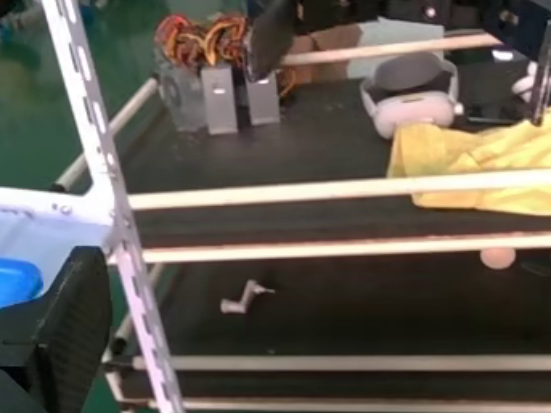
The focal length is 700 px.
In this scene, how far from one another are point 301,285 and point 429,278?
304 mm

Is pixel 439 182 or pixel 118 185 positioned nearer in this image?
pixel 118 185

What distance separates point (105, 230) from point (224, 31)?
1.001 m

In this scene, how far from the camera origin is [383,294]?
159.5 cm

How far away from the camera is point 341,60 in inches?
71.43

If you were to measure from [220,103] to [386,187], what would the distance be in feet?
1.916

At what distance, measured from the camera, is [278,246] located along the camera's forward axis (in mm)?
1193

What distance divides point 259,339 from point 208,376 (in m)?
0.139

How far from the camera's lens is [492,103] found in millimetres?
1441

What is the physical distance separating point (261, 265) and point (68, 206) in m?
1.096

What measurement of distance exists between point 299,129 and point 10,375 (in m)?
1.486

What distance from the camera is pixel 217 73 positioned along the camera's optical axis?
1.593 meters

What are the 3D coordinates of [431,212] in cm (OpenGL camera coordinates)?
(26.4, -1.1, -118.2)

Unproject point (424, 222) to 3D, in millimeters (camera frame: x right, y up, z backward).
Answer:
(250, -27, -1165)

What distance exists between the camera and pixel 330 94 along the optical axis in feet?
5.697

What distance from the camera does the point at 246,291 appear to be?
5.505 feet

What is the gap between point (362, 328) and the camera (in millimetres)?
1513

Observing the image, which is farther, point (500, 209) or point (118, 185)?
point (500, 209)

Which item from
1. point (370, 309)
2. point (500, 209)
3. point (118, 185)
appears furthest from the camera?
point (370, 309)

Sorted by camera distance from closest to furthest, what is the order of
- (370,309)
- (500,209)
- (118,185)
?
1. (118,185)
2. (500,209)
3. (370,309)

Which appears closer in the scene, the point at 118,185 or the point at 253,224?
the point at 118,185

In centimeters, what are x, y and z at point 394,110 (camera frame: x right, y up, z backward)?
(24.3, 19.6, -143.3)

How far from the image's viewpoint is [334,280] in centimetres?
167.3
